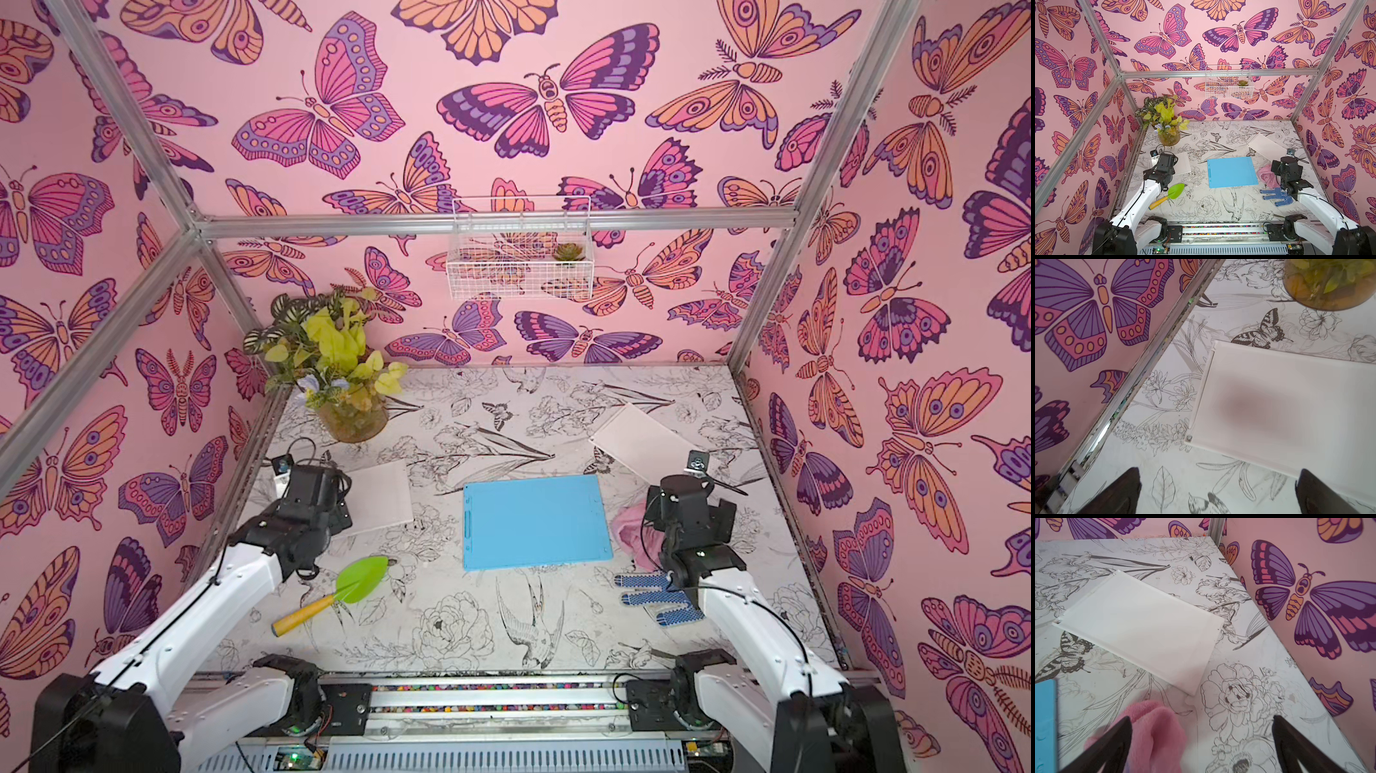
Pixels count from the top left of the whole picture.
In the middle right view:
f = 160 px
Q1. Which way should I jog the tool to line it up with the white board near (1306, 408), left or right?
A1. Going by the photo, right.

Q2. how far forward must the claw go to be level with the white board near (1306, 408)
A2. Approximately 0.115 m.

